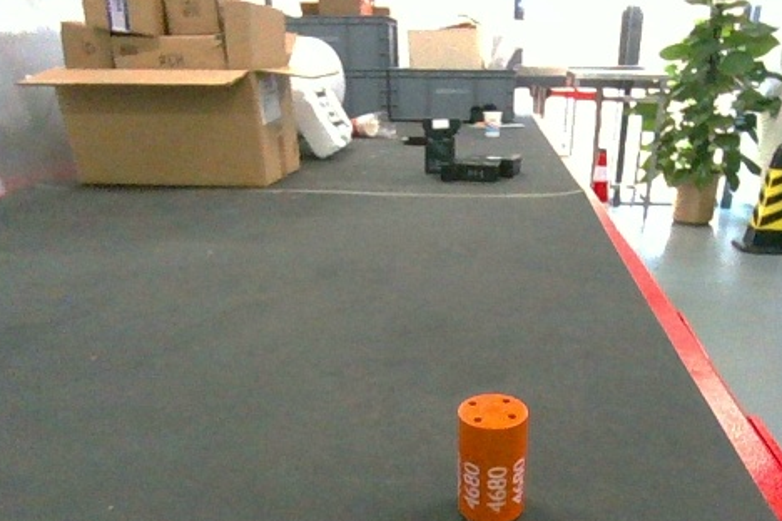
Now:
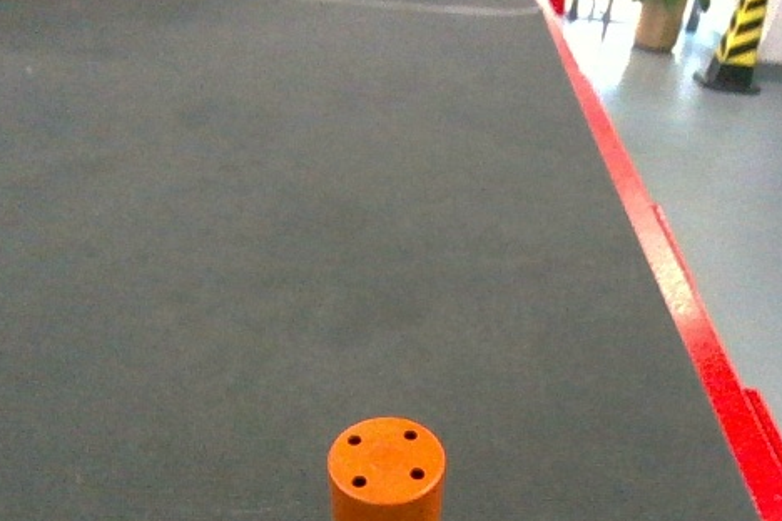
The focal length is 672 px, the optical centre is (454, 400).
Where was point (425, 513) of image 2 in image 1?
[517, 444]
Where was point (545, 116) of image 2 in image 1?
[590, 259]
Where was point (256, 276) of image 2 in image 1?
[384, 361]
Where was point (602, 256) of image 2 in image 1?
[637, 343]
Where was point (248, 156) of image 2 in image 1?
[368, 294]
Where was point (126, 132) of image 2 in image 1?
[280, 284]
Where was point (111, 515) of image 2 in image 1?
[308, 482]
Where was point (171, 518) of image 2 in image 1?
[347, 484]
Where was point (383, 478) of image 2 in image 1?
[491, 418]
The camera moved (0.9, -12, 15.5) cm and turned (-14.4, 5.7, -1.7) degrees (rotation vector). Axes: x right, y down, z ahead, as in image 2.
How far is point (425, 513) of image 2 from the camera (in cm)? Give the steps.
Match in image 1: (517, 444)
Lens distortion: small
With the camera's turn undone = (517, 444) rotated by (14.4, -5.7, 1.7) degrees = (451, 275)
Parallax in y = 275 - 513 = -238 px
Pixels from centre = 275 - 400 = -125 px
Depth = (focal length * move down - pixels from centre * move ahead) / parallax = (672 * (-12) - (-125) * 15.5) / (-238) = (-8064 - (-1937.5)) / (-238) = -6126.5 / (-238) = 25.7 cm
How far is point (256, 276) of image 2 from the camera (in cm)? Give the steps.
Match in image 1: (384, 361)
Lens distortion: small
With the camera's turn undone = (384, 361) rotated by (14.4, -5.7, 1.7) degrees = (314, 180)
Parallax in y = 180 - 276 = -96 px
Pixels from centre = 180 - 400 = -220 px
Depth = (focal length * move down - pixels from centre * move ahead) / parallax = (672 * (-12) - (-220) * 15.5) / (-96) = (-8064 - (-3410)) / (-96) = -4654 / (-96) = 48.5 cm
